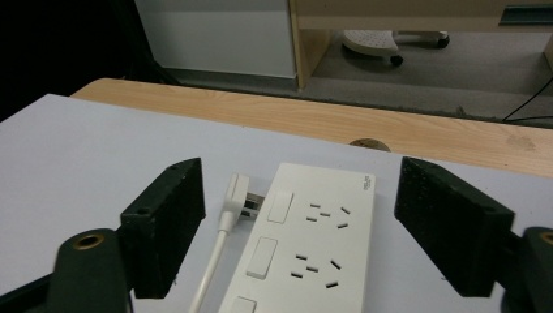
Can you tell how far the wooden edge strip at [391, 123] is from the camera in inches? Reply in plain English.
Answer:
In camera coordinates, the wooden edge strip at [391, 123] has a depth of 14 inches.
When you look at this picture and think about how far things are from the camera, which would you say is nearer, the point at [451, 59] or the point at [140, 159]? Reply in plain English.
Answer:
Comparing the point at [451, 59] and the point at [140, 159], the smaller distance from the camera belongs to the point at [140, 159].
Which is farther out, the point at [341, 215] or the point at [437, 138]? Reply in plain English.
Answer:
Of the point at [341, 215] and the point at [437, 138], the one sitting further away is the point at [437, 138].
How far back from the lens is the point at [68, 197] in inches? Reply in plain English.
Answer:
The point at [68, 197] is at a depth of 12 inches.
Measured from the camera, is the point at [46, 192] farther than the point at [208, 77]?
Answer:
No
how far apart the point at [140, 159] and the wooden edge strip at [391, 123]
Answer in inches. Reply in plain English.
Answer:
A straight line from the point at [140, 159] to the wooden edge strip at [391, 123] would be 12 inches long.
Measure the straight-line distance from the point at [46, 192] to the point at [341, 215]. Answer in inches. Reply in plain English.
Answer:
From the point at [46, 192] to the point at [341, 215] it is 13 inches.
